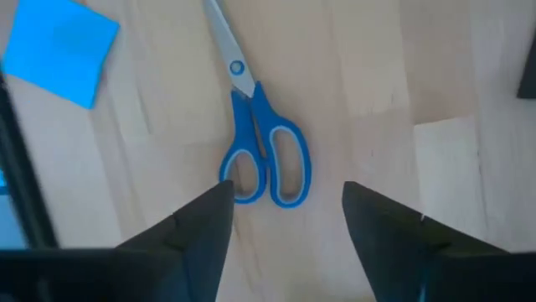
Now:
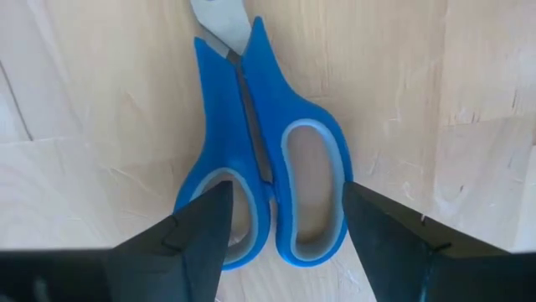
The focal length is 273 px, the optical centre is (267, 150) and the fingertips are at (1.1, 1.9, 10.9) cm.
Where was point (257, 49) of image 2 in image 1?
[258, 95]
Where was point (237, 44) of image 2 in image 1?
[249, 93]
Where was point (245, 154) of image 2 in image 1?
[252, 143]
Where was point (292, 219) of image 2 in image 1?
[277, 181]
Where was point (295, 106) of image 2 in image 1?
[275, 118]
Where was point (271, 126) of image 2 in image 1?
[265, 130]
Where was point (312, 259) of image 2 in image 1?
[291, 202]
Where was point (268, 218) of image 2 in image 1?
[265, 178]
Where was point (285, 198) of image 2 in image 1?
[273, 167]
